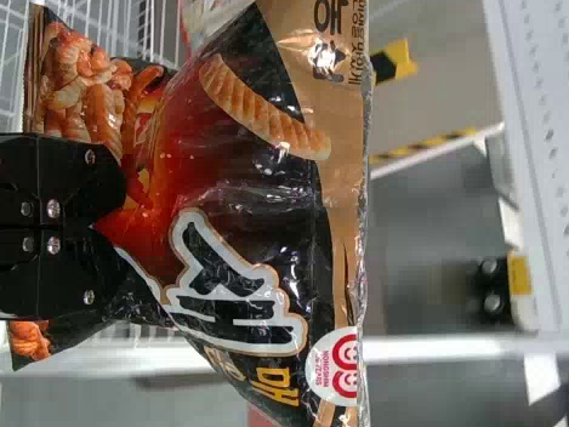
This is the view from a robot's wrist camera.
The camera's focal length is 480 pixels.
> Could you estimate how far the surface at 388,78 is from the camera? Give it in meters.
It's about 1.741 meters away.
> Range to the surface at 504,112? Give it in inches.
The surface at 504,112 sits about 16.3 inches away.
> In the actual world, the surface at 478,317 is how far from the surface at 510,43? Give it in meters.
~4.158 meters
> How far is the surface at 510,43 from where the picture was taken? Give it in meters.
The surface at 510,43 sits about 0.423 meters away.
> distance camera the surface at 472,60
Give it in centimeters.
Around 168.6 centimeters.
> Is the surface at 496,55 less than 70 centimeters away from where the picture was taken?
yes
